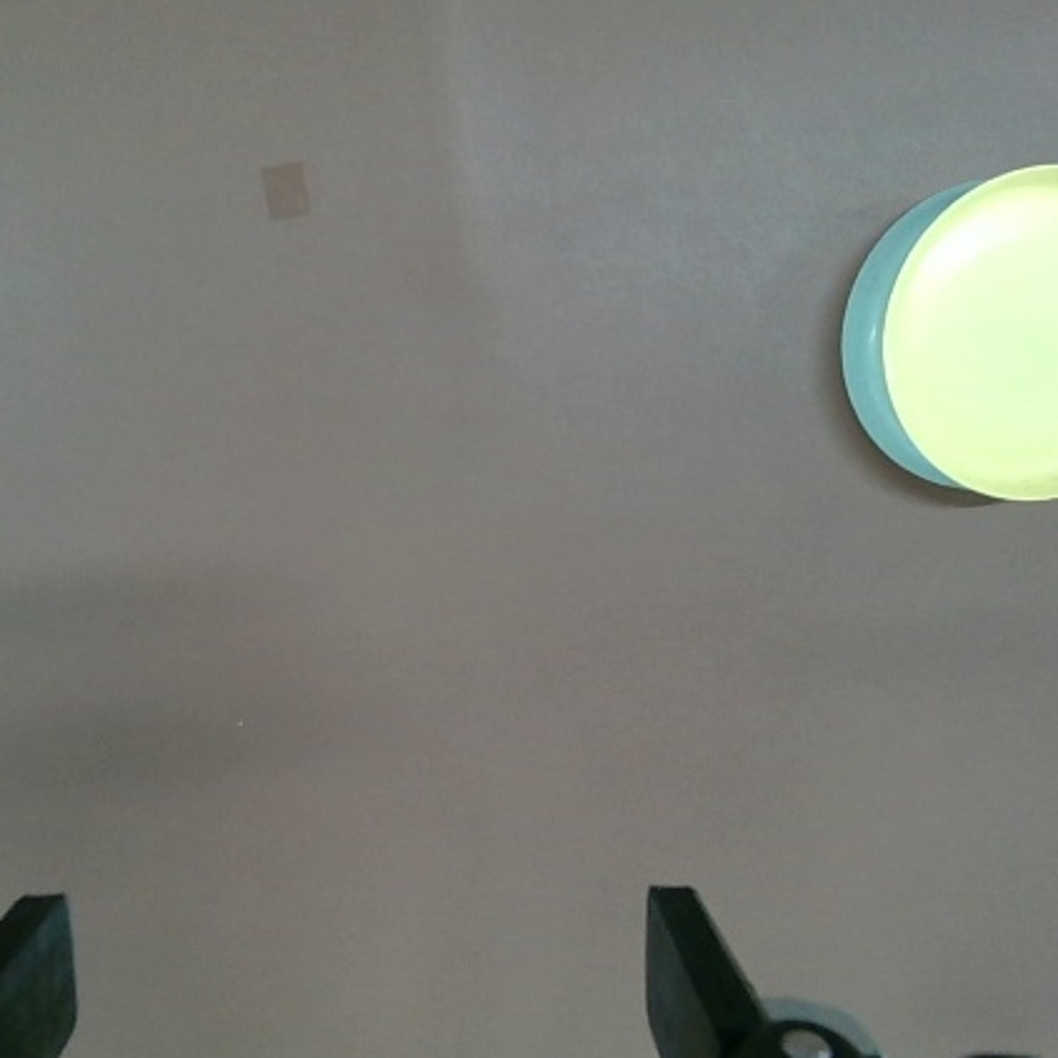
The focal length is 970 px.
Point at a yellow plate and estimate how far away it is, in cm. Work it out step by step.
Location: (1046, 333)
Edges: (1024, 168), (1024, 501)
Size in the image = 501 - 168 = 333 px
Physical size ≈ 18.4 cm
Distance from the camera = focal length · physical size / size in the image = 970 · 18.4 / 333 = 53.6 cm
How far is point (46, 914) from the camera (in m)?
0.147
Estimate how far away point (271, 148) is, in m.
0.542
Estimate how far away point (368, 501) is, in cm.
57.7
